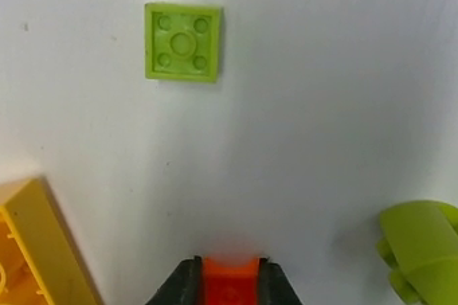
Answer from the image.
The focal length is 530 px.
the green lego seen at x=184, y=34 real width (mm): 16
the green lego seen at x=184, y=34 z distance from camera (mm): 114
Distance (the small red-orange lego seen at x=229, y=285, the green lego seen at x=184, y=34) (mm): 66
